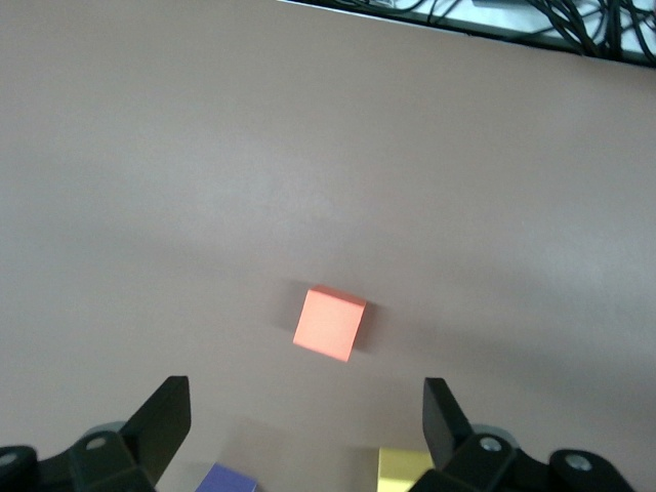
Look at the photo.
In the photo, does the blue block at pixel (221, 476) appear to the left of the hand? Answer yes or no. yes
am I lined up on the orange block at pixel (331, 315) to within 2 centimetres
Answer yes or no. no
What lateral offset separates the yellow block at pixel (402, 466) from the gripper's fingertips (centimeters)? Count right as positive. 9.0
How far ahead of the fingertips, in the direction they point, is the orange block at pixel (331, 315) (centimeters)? 25.7
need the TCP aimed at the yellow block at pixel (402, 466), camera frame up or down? down
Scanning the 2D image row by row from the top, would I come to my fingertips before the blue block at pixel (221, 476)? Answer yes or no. yes
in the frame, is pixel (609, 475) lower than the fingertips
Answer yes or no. yes
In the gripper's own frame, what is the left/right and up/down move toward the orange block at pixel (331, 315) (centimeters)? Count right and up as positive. 1.0, -2.9
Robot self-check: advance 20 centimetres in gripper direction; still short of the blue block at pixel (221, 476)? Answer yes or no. yes
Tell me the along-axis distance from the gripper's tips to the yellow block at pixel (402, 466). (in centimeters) 26.4
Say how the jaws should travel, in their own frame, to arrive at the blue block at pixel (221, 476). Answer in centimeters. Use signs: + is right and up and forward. -12.7, -24.8, 30.8
